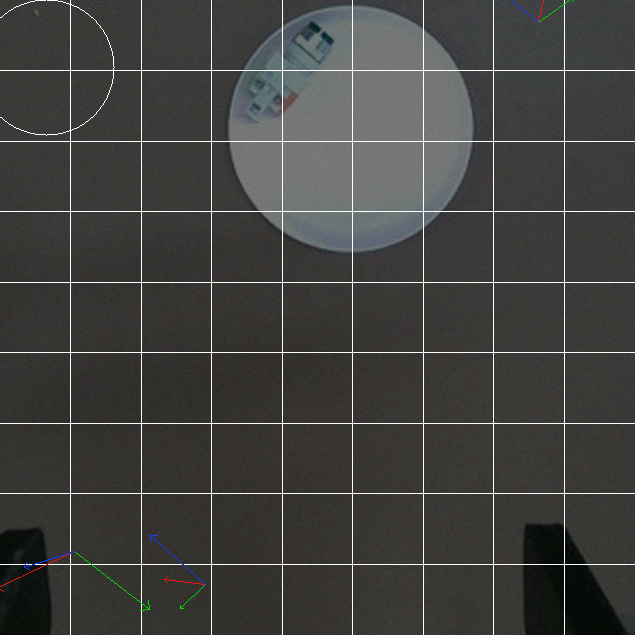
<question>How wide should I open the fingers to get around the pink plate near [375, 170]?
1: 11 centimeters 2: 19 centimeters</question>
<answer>2</answer>
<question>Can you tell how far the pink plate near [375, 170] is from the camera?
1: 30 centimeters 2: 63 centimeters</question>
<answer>2</answer>
